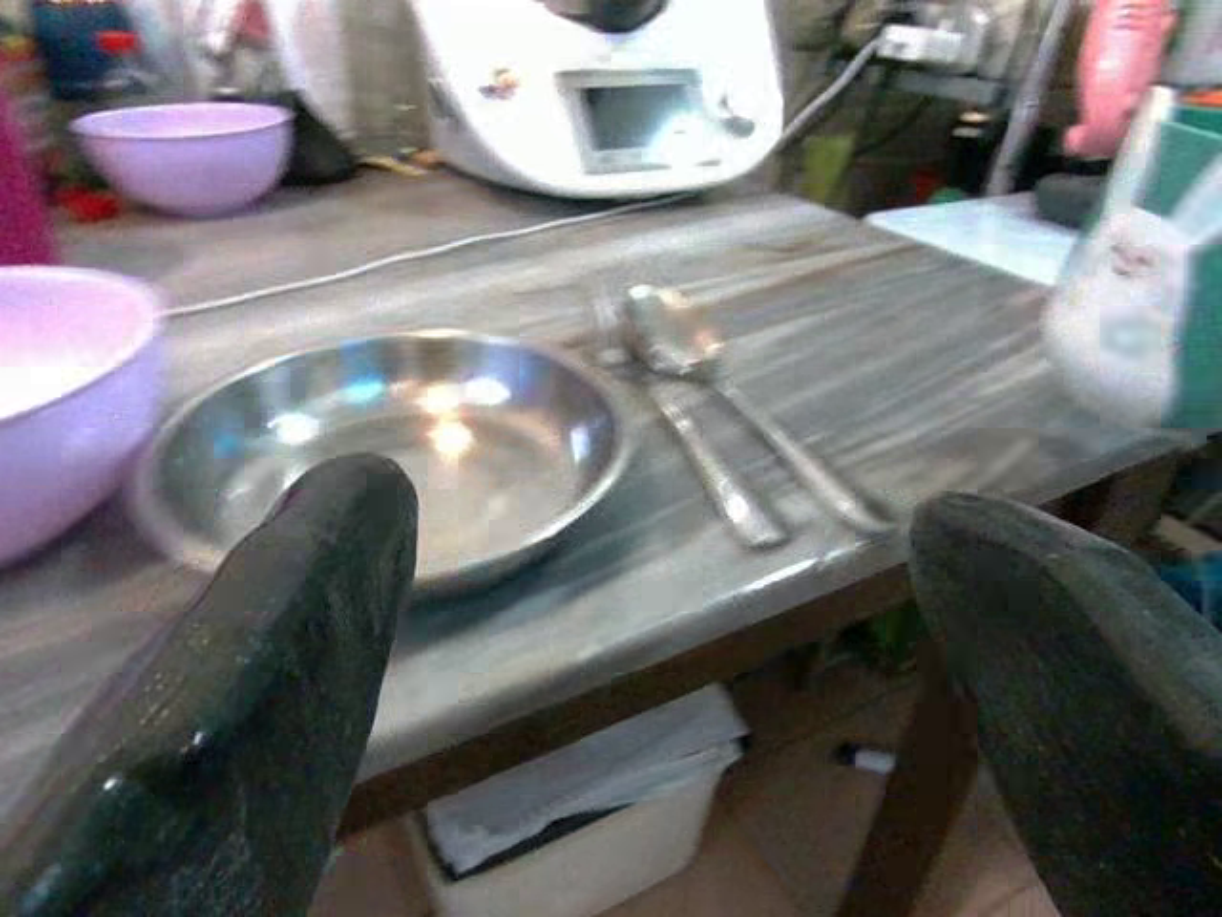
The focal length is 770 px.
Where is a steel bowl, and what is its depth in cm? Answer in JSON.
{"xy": [506, 434], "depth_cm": 30.5}
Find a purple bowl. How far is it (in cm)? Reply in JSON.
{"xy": [79, 329], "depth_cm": 29.2}
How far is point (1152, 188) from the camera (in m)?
0.221
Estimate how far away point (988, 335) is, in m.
0.425
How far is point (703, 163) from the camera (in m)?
0.618
